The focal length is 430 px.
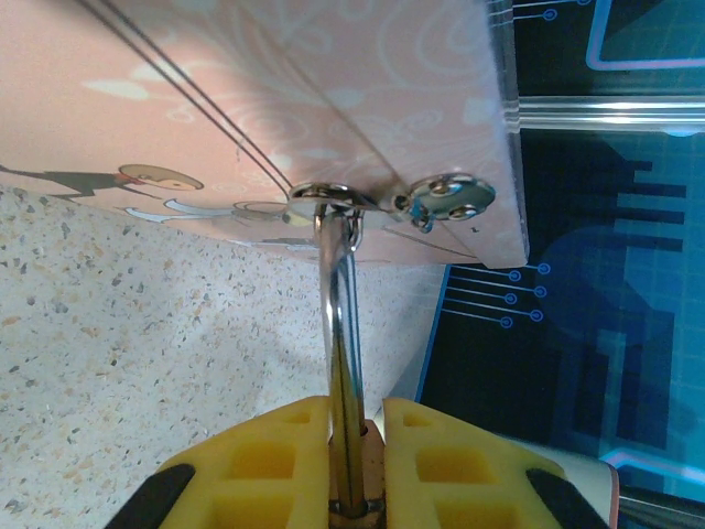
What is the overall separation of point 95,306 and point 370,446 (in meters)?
0.103

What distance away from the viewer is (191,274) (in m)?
0.167

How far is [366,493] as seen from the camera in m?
0.068

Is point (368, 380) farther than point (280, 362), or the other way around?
point (368, 380)

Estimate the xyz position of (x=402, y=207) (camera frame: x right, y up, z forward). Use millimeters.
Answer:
(8, 9, 71)

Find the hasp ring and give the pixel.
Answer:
(322,196)

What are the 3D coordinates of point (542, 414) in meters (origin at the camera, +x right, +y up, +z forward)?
(0.255, -0.202, 0.570)

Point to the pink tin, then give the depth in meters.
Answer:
(364,77), 0.040 meters

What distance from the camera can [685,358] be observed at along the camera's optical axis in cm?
53.9

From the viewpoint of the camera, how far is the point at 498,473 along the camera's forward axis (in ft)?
0.207

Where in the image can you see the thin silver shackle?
(340, 320)

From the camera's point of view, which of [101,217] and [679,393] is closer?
[101,217]

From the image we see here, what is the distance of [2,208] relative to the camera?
0.106 meters

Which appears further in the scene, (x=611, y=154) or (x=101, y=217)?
(x=611, y=154)

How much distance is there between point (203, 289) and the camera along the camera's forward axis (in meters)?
0.174

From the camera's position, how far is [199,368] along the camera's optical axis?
0.588ft

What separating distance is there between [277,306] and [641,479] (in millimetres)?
535

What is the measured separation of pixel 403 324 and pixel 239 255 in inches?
11.47

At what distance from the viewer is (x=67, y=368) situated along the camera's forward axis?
4.99 inches

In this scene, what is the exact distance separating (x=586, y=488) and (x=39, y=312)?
1.228 ft
